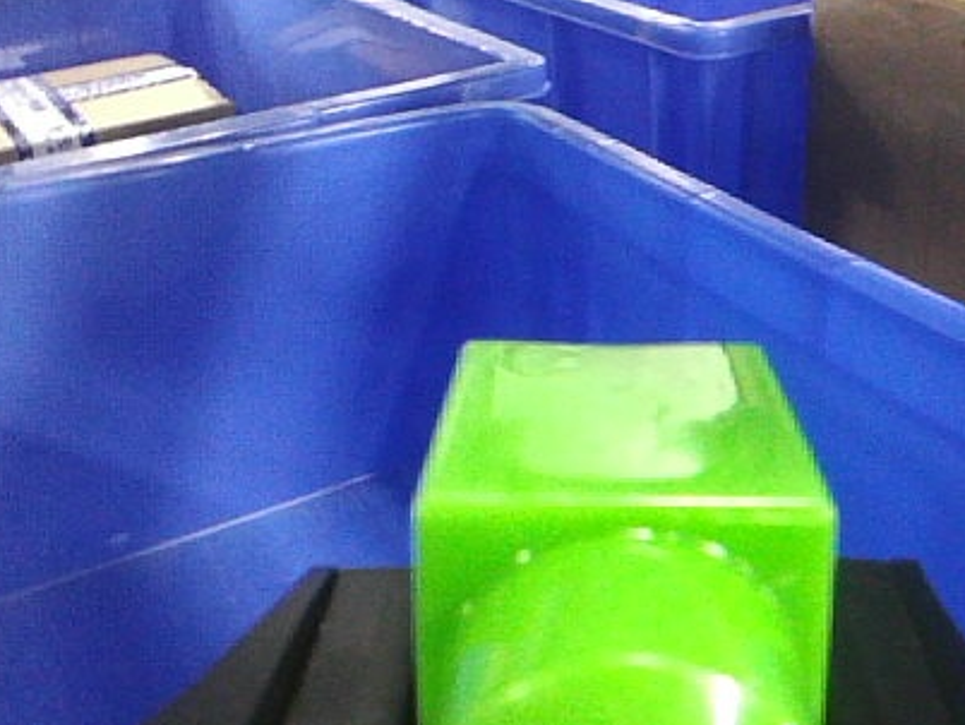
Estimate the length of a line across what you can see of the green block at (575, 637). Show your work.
Actual span ≈ 3.1 cm
Endpoints: (416, 637), (829, 637)
Span in the image = 829 - 416 = 413 px
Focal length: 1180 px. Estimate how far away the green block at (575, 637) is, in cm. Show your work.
Distance = focal length * actual span / span in the image = 1180 * 3.1 / 413 = 8.9 cm
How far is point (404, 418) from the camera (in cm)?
50.8
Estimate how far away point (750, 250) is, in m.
0.369
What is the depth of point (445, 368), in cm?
51.0
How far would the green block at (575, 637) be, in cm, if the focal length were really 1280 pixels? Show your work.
Distance = focal length * actual span / span in the image = 1280 * 3.1 / 413 = 9.6 cm
